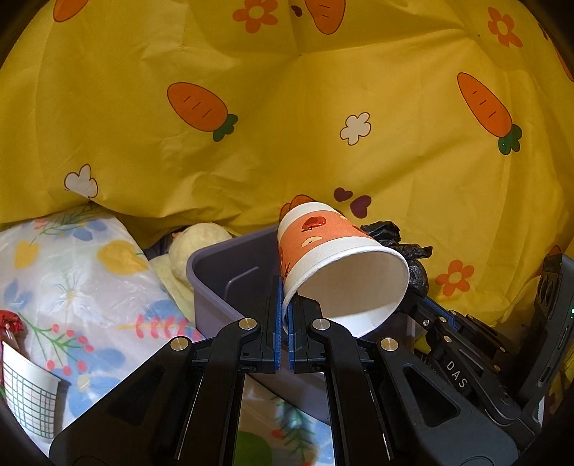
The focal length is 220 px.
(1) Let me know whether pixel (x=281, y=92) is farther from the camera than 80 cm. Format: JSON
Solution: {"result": false}
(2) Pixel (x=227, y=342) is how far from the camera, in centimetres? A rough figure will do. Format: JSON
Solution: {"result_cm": 7}
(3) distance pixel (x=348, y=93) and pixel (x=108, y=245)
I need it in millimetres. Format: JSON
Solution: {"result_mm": 485}
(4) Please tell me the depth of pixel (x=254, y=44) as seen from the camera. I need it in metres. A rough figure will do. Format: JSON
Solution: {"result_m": 0.31}
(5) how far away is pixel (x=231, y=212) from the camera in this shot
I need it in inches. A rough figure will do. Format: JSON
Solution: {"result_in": 21}
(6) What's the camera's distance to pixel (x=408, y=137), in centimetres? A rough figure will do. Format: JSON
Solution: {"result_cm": 31}
